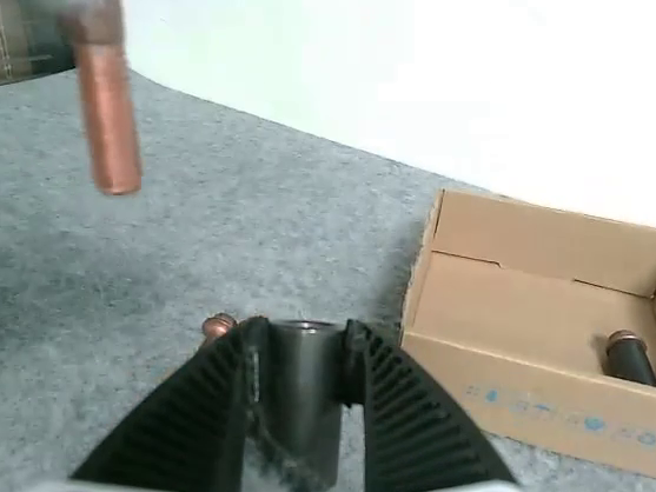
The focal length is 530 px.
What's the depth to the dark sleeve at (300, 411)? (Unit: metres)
0.110
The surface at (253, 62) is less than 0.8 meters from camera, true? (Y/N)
Y
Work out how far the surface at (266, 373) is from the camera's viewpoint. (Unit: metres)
0.110
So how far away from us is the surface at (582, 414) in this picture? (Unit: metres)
0.232
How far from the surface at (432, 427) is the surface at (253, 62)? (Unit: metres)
0.527
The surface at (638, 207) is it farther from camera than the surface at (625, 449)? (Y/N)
Y
